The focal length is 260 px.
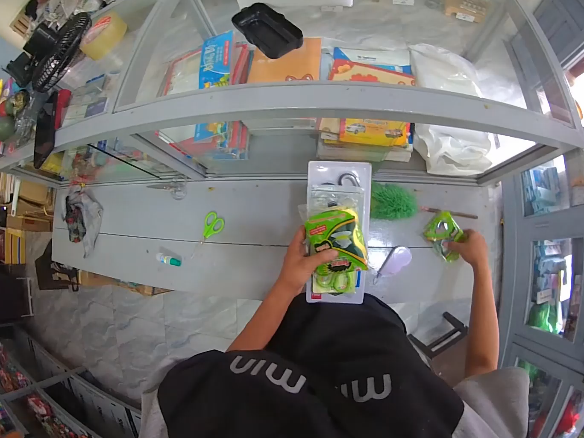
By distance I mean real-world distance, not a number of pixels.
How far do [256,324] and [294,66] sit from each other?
580 mm

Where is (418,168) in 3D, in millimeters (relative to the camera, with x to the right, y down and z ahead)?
(308, -125, 586)

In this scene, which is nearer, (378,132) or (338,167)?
(338,167)

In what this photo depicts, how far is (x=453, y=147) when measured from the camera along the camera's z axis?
55.1 centimetres

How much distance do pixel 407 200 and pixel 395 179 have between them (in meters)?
0.068

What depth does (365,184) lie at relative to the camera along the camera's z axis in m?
0.414

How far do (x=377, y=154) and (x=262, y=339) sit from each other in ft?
1.497

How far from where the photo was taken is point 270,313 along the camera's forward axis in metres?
0.390

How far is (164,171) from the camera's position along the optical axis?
0.686 m

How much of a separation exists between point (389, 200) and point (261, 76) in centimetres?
42.9

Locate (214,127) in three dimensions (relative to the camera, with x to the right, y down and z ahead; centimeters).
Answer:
(-16.1, -18.6, 49.8)

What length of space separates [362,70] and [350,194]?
1.240 ft

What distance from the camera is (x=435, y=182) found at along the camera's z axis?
58.1 cm

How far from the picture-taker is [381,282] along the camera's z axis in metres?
1.230

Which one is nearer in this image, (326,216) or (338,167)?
(326,216)

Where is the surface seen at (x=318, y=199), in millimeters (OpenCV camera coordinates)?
(43, -31, 415)

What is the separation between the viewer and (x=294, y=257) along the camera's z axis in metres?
0.407

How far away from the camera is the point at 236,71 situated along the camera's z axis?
1.835 feet

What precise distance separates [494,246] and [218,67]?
68.20 inches

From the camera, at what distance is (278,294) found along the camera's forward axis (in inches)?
15.55
